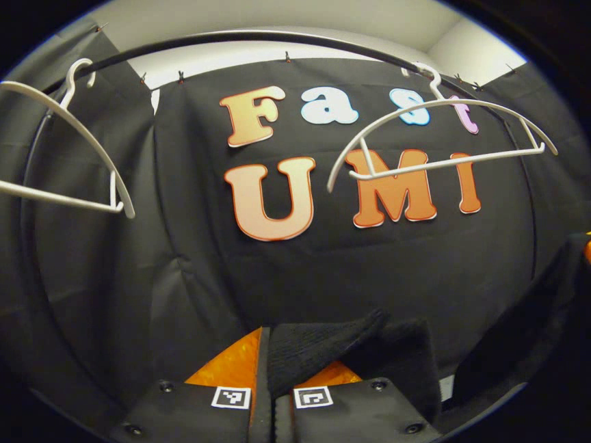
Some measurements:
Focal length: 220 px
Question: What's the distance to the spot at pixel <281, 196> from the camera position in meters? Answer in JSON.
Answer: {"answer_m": 0.796}

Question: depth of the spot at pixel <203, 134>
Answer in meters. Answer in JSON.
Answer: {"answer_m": 0.831}

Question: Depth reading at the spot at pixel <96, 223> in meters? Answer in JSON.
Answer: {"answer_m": 0.444}

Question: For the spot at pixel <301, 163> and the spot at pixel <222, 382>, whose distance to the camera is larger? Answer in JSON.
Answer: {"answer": "spot at pixel <301, 163>"}

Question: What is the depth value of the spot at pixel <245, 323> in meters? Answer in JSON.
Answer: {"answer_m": 0.825}

